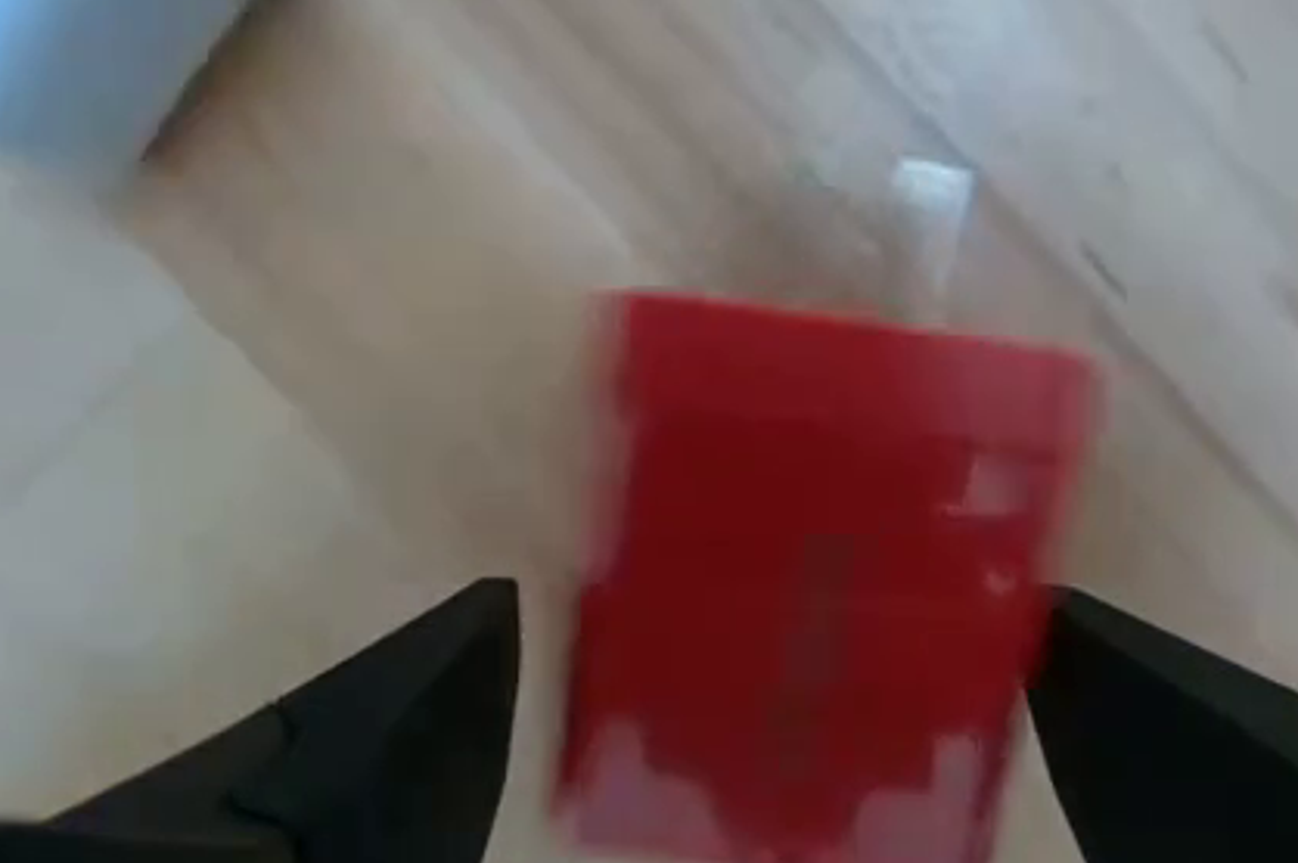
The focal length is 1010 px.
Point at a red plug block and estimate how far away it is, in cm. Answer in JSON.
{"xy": [815, 603], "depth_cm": 8.9}
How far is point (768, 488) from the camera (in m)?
0.087
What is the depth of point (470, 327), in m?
0.113
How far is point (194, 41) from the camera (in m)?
0.105
